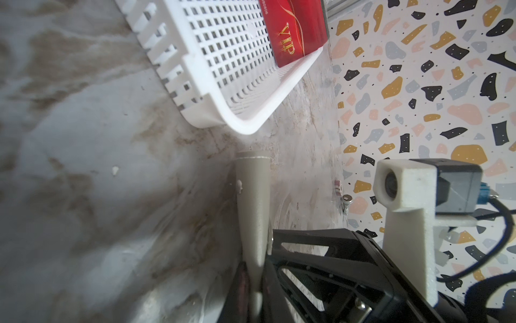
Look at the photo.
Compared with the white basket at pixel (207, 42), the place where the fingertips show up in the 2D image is lower.
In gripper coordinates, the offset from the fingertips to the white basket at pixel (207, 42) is 3.3 cm to the left, 10.4 cm up and 8.3 cm forward.
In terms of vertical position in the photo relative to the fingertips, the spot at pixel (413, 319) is further down.
